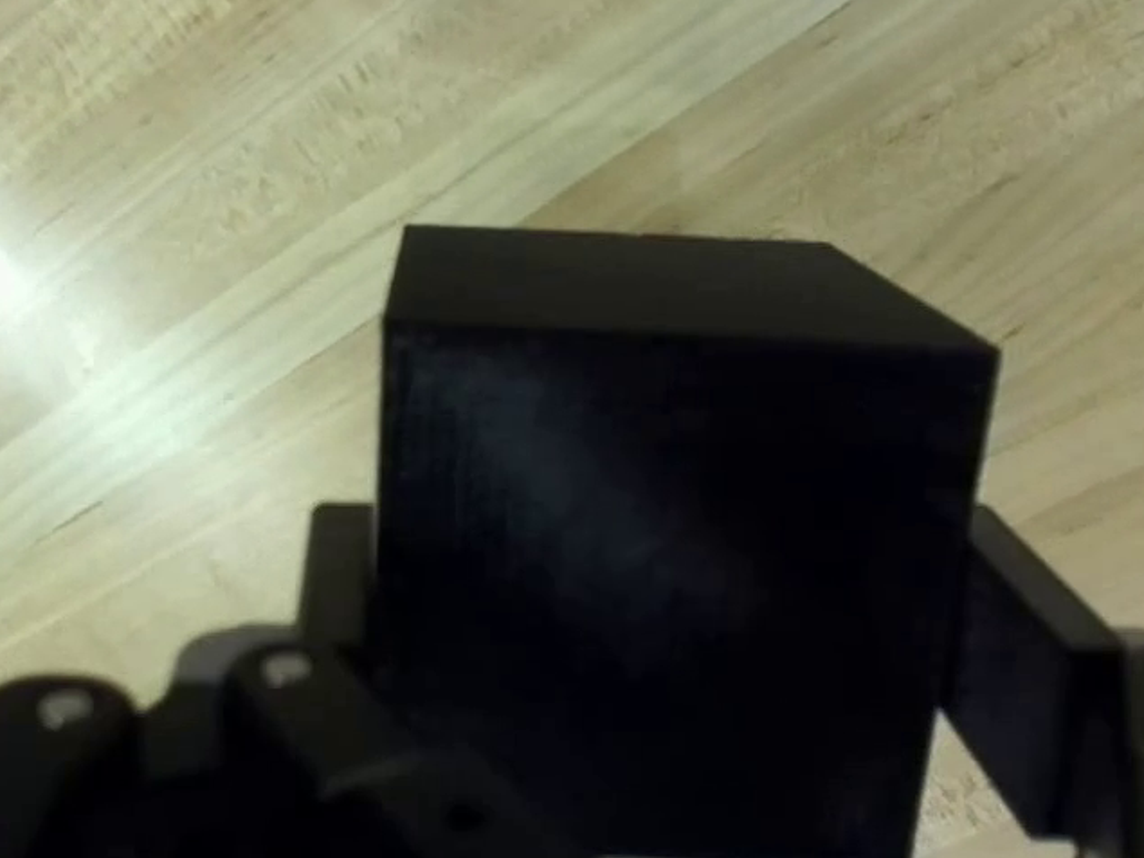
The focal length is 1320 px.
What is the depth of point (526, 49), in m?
0.301
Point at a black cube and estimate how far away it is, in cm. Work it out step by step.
Pixel: (674, 557)
Edges: (377, 528), (962, 567)
Size in the image = √((962 - 377)² + (567 - 528)²) = 586 px
Real size ≈ 6.4 cm
Depth = focal length × real size / size in the image = 1320 × 6.4 / 586 = 14.4 cm
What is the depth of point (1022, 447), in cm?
31.9
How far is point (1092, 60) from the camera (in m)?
0.284
